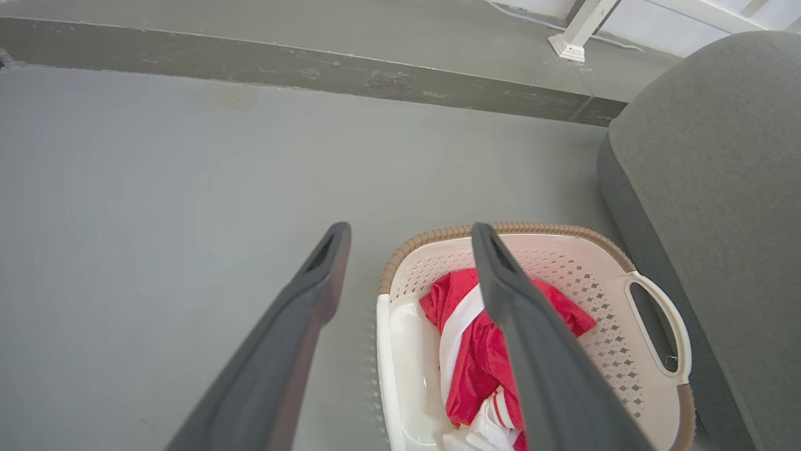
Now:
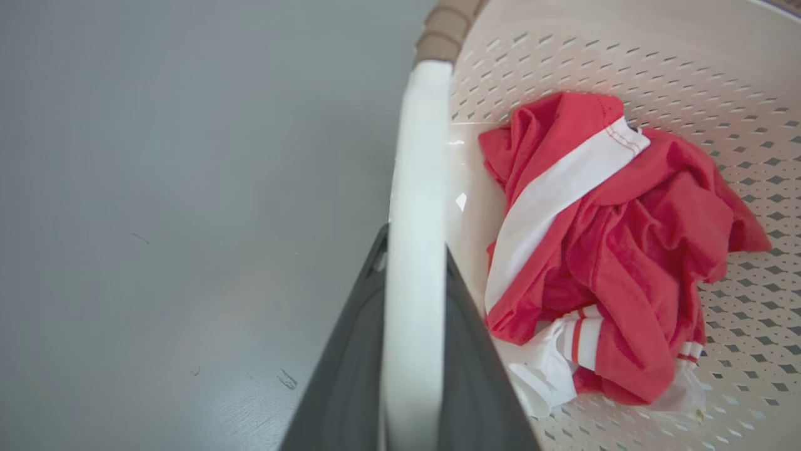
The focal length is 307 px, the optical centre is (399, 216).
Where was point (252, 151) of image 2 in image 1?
hidden
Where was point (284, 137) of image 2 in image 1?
hidden
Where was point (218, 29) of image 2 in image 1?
[256, 212]
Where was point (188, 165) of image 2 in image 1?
[220, 340]
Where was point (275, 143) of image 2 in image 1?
hidden
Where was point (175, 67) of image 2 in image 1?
[217, 247]
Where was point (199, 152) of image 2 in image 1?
[231, 326]
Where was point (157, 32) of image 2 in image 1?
[205, 219]
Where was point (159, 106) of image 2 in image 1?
[200, 284]
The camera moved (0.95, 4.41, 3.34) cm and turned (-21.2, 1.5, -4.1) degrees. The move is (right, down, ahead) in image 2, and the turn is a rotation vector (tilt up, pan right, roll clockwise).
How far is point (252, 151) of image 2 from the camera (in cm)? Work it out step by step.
In image 1: hidden, so can't triangulate
Estimated depth: about 30.4 cm
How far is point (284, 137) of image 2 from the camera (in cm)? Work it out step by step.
In image 1: hidden, so can't triangulate
Estimated depth: about 30.0 cm
